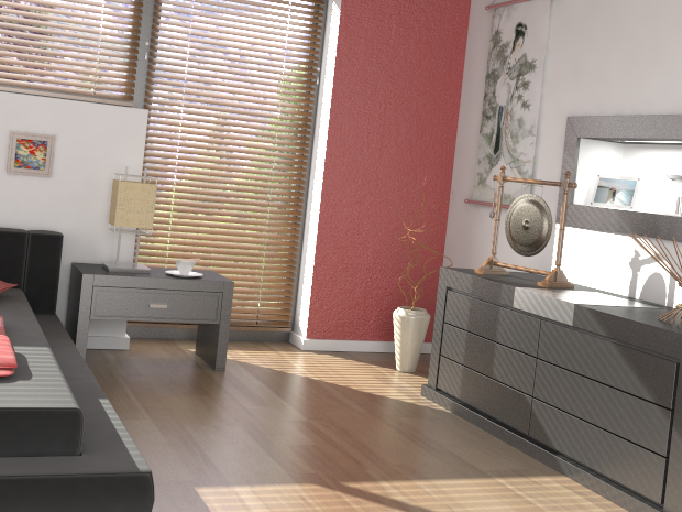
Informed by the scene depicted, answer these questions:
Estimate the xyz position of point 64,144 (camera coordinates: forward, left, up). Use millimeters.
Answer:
(4711, 1335, 537)

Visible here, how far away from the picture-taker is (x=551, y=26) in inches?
188

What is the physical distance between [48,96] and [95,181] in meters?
0.53

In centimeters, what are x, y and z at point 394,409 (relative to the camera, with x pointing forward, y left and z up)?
(427, -23, -66)

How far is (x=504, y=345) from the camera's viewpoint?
4022 mm

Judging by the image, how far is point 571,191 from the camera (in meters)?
4.52

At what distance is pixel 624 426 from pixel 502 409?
758mm

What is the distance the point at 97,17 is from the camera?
196 inches

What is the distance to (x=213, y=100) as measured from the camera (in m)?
5.25

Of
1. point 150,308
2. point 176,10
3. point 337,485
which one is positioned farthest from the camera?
point 176,10

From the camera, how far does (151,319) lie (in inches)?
178

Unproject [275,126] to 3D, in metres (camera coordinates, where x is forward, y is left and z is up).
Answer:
(5.45, 0.37, 0.73)

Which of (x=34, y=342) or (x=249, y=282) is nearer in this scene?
(x=34, y=342)

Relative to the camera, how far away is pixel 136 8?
200 inches

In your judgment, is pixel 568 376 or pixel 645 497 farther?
pixel 568 376

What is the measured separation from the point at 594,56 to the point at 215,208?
7.05ft

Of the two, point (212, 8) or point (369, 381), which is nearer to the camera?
point (369, 381)

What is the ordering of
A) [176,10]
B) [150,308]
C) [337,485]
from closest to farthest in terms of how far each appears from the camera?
[337,485] < [150,308] < [176,10]

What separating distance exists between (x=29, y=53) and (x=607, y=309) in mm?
3150

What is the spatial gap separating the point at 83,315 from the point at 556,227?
2.23 metres

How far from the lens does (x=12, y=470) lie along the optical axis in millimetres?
2441

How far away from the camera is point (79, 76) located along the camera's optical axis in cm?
497

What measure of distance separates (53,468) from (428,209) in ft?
11.3
